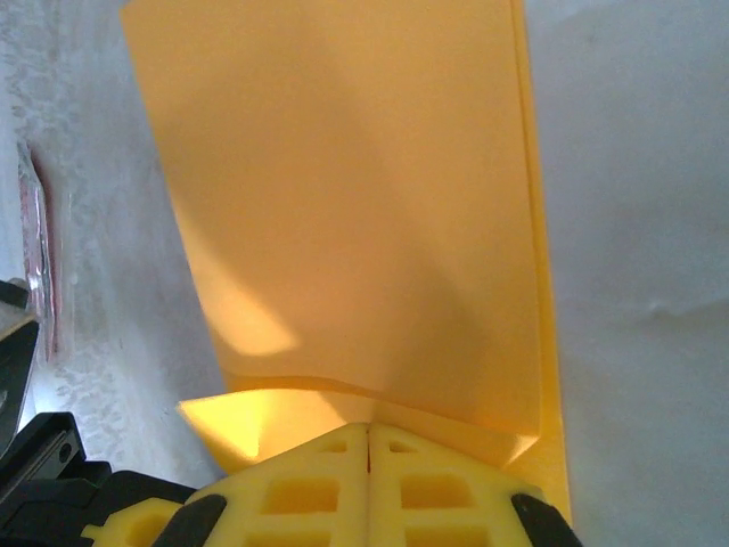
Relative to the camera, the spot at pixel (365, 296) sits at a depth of 92 mm.
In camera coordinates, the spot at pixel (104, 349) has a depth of 254 mm.
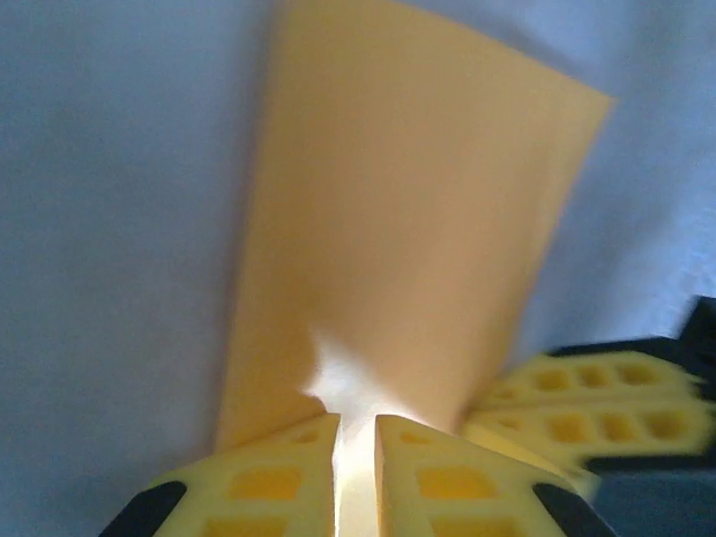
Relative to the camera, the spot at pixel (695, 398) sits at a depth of 120 mm.
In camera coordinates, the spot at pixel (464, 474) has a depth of 71 mm.
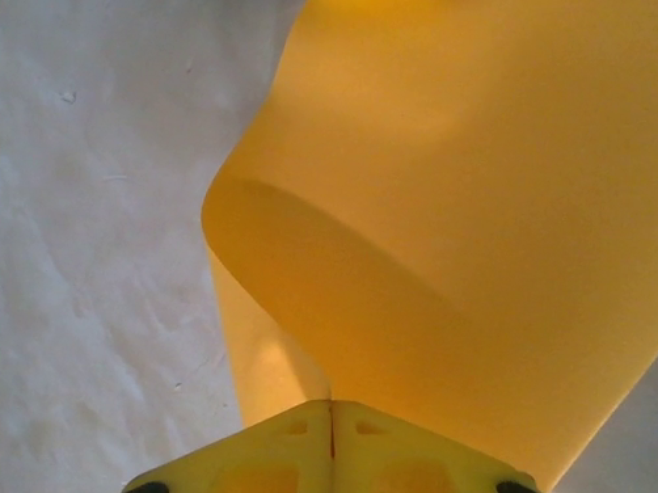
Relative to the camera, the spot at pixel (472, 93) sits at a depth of 105 mm.
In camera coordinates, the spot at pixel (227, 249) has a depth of 135 mm.
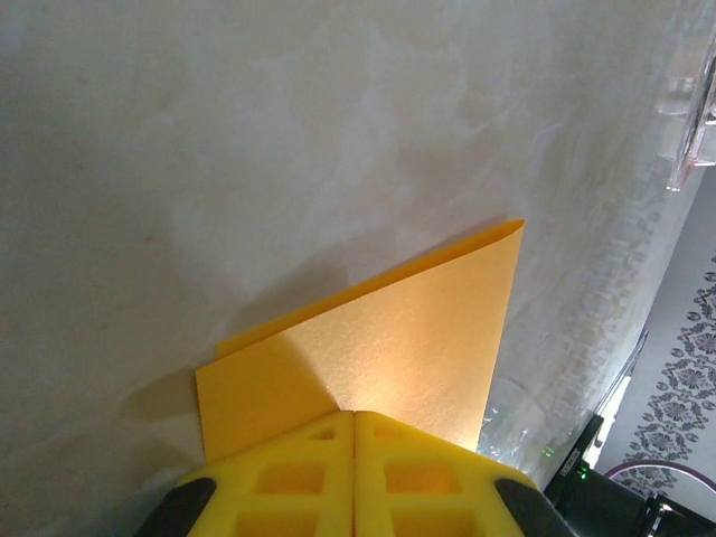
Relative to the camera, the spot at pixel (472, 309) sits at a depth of 121 mm.
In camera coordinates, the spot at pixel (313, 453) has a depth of 72 mm.
